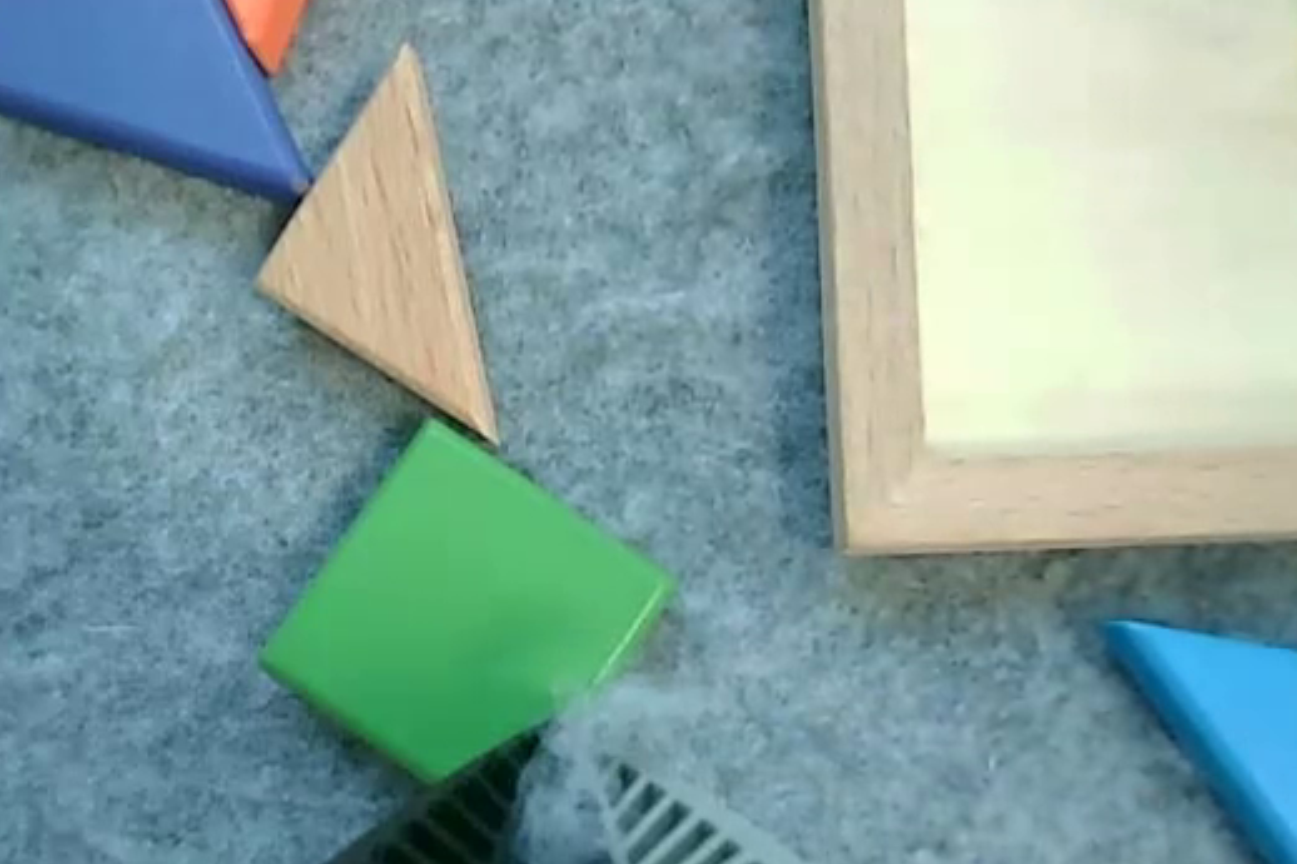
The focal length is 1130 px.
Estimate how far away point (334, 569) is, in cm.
13.1
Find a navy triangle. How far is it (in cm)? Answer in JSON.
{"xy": [131, 73], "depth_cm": 13.7}
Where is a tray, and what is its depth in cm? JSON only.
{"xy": [872, 266], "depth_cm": 13.0}
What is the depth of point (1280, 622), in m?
0.133
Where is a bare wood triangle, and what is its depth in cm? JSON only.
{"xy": [391, 249], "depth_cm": 13.4}
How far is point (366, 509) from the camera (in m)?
0.132
